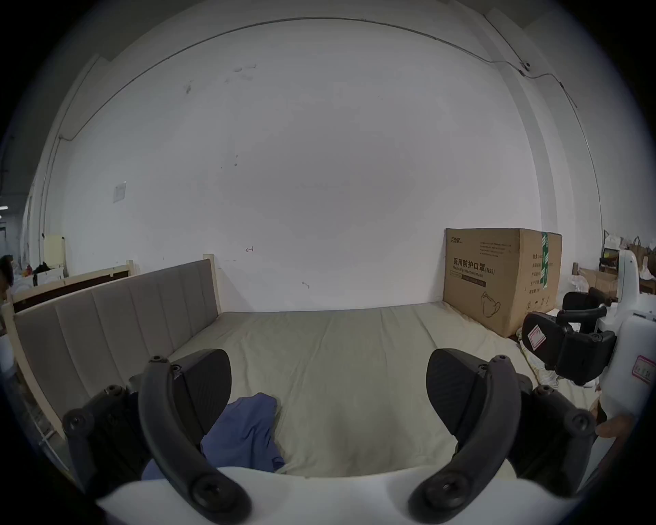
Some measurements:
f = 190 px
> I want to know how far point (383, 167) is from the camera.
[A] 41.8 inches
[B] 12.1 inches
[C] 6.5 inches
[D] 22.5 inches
[A] 41.8 inches
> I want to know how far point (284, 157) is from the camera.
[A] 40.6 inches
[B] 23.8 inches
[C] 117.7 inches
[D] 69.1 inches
[A] 40.6 inches
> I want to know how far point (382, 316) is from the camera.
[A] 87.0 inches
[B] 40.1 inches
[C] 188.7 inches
[B] 40.1 inches
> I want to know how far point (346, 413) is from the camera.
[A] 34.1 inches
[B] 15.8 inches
[B] 15.8 inches
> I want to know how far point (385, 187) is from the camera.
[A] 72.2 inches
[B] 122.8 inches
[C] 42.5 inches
[C] 42.5 inches
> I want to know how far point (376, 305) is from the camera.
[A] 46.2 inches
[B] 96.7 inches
[A] 46.2 inches
